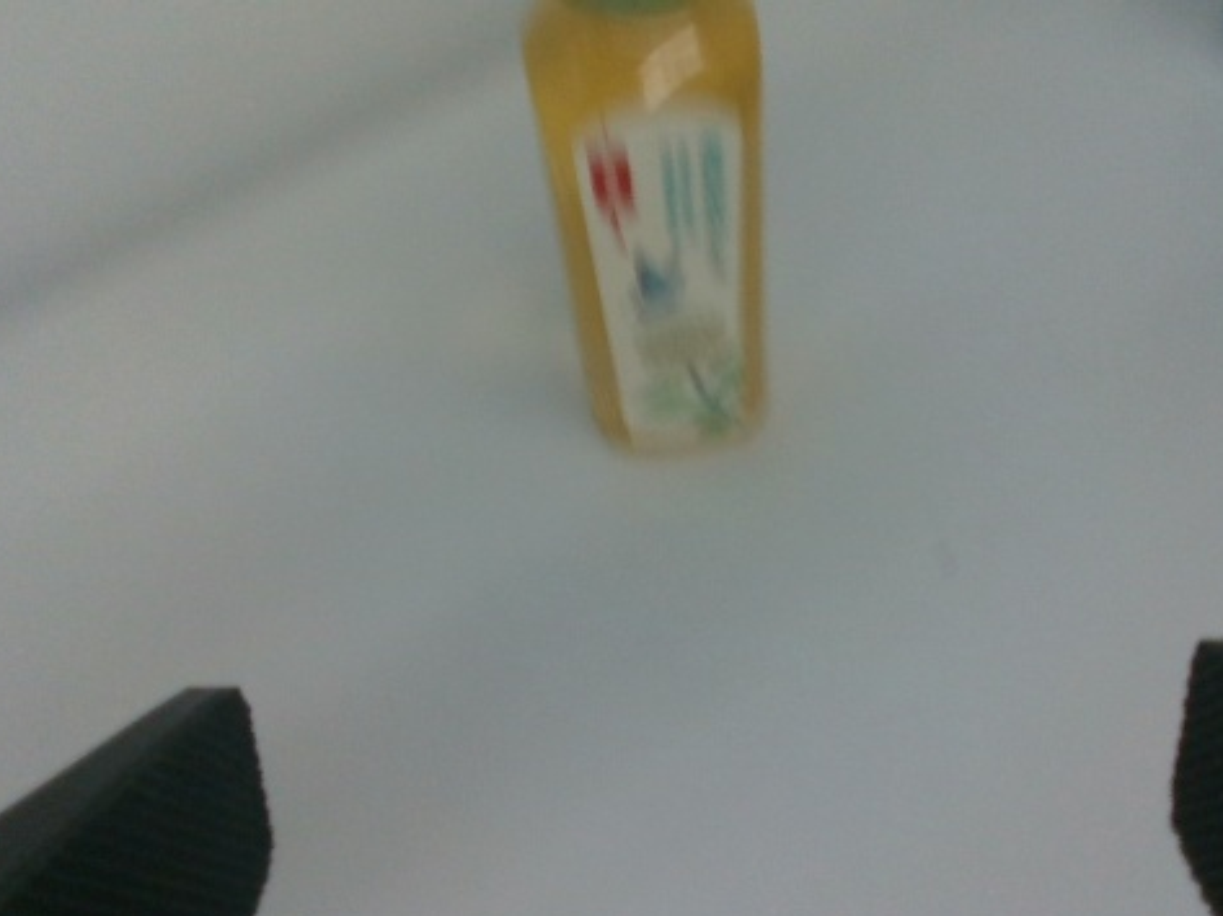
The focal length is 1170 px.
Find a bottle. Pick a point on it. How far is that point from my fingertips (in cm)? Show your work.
Where the fingertips would meet: at (710, 770), depth ≈ 11.9 cm
Bottle: at (645, 65), depth ≈ 28.7 cm
Forward = object depth - fingertip depth = 28.7 - 11.9 = 16.8 cm
Right of the fingertips ≈ -1.0 cm
Down from the fingertips ≈ -12.9 cm
Distance = sqrt(forward^2 + right^2 + down^2) = sqrt(16.8^2 + (-1.0)^2 + (-12.9)^2) = 21.2 cm
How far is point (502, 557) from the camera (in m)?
0.385
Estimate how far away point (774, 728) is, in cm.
33.6
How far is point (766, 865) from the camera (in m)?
0.314
